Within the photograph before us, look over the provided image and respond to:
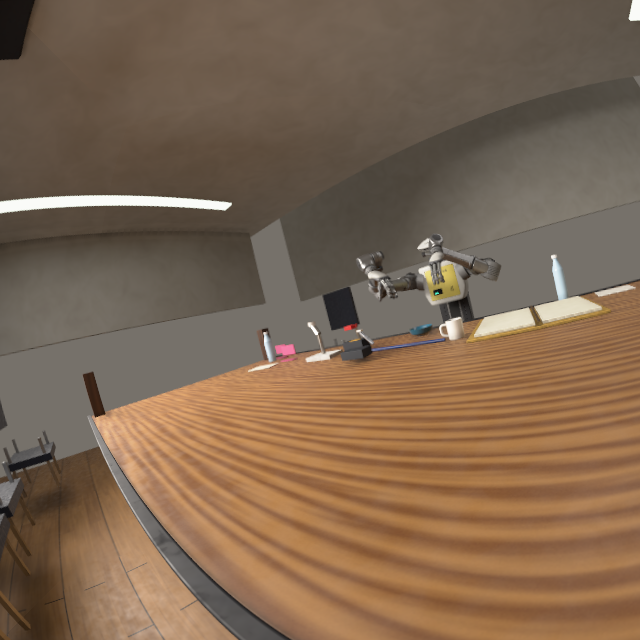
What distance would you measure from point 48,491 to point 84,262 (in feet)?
10.362

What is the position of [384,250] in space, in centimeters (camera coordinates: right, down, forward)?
(142.2, -153.2, 606.4)

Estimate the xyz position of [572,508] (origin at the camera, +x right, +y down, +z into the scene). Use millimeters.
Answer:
(241, 180, 152)

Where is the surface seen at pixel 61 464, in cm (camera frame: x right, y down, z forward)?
(-343.8, 192.2, 232.9)

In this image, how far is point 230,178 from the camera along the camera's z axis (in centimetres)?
347.4

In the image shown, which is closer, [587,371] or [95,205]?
[587,371]

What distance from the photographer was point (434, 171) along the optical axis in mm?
5001

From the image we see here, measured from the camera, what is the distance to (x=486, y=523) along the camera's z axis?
19.6 cm

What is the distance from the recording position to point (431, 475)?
0.317 m

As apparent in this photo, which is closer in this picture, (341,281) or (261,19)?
(261,19)

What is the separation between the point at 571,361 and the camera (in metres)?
0.462

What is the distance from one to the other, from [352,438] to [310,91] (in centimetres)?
299.0

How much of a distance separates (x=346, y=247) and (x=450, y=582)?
6.811 m

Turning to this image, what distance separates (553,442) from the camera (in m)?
0.263

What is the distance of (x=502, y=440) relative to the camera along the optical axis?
327 millimetres

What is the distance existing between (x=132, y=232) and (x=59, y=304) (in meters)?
1.700

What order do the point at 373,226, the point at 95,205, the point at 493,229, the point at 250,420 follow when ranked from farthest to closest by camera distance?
the point at 373,226, the point at 493,229, the point at 95,205, the point at 250,420

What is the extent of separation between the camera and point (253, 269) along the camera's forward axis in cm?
575.1

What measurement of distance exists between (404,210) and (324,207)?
2150 mm

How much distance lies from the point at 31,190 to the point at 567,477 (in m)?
4.117

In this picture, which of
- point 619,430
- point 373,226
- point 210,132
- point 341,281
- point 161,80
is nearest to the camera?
point 619,430

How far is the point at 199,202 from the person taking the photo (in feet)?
12.419
